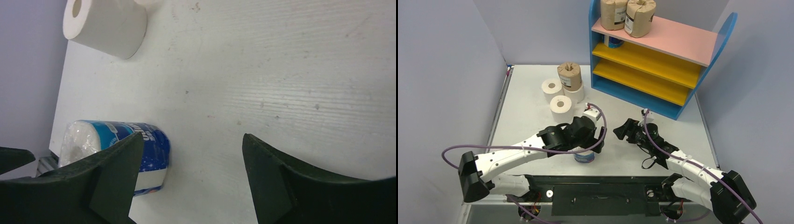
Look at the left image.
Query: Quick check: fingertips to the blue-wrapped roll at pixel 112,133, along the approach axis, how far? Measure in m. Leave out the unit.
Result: 0.052
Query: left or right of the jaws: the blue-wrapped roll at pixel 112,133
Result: left
